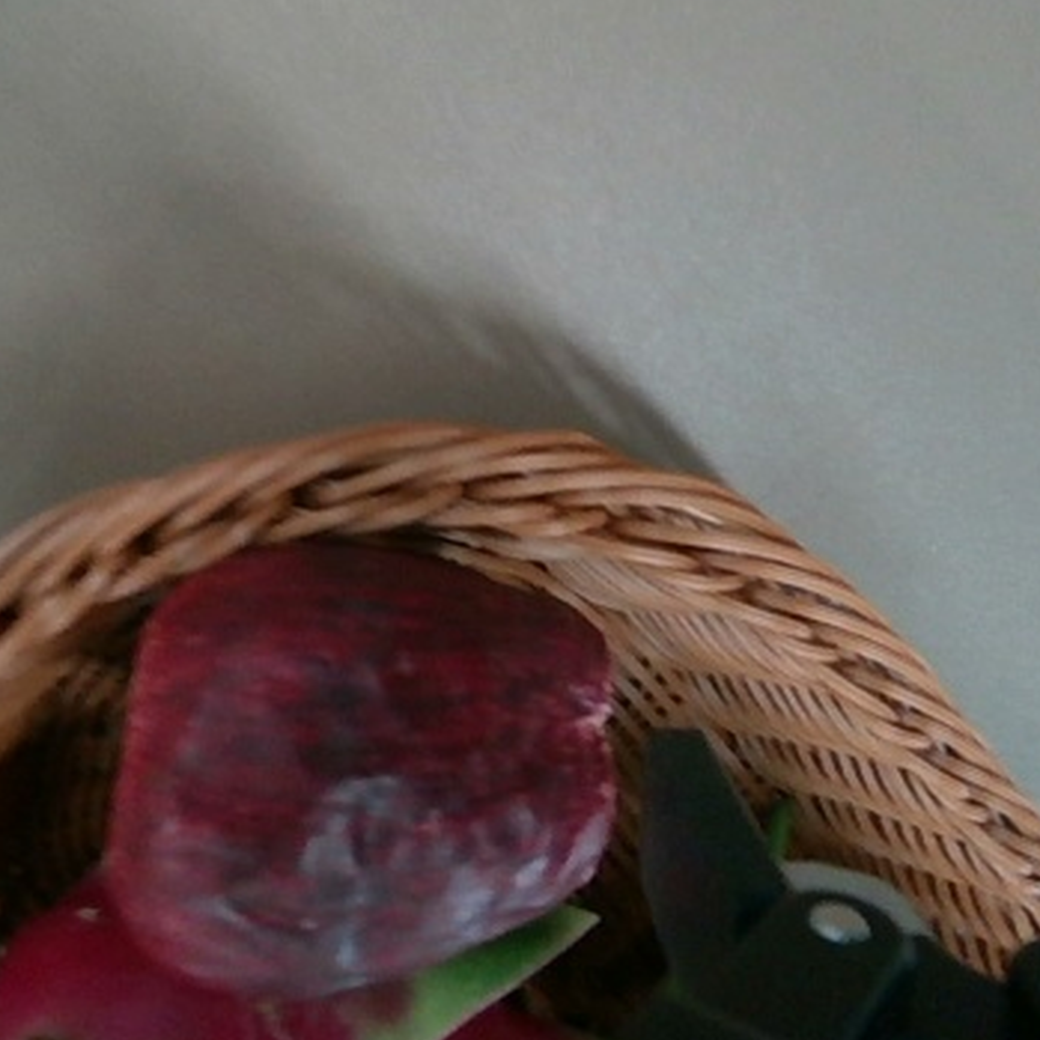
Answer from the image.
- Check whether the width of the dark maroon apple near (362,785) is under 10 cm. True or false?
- True.
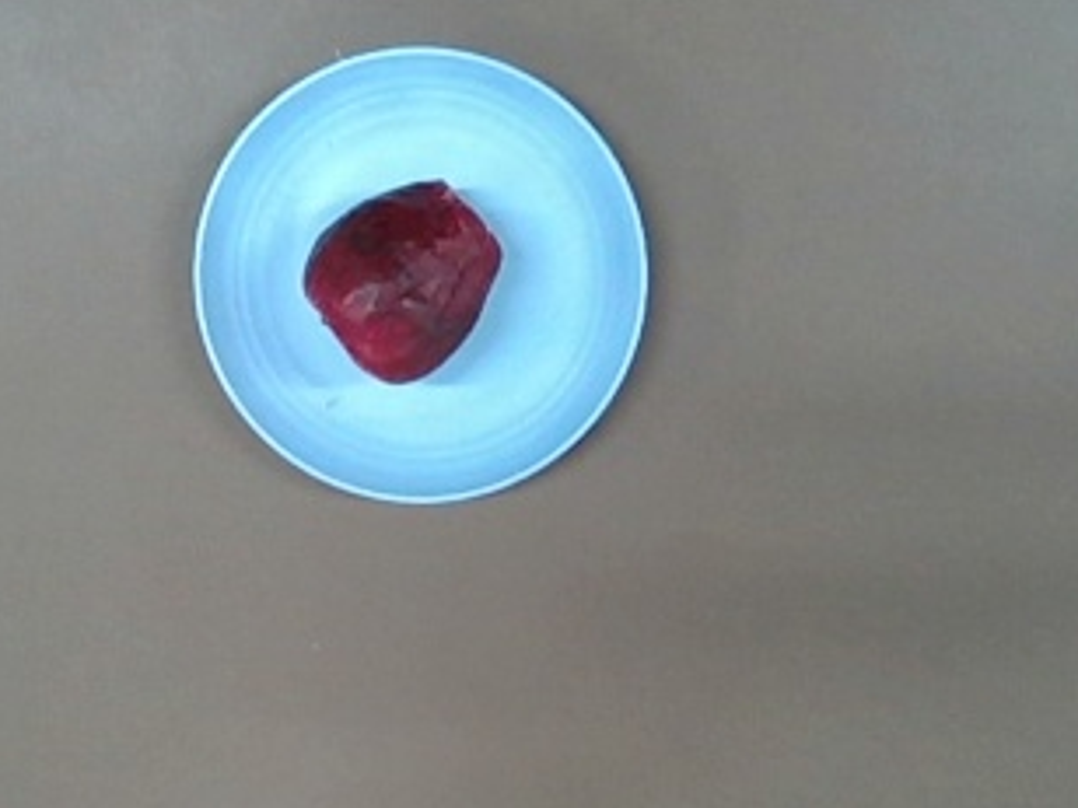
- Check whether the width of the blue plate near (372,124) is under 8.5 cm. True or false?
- False.
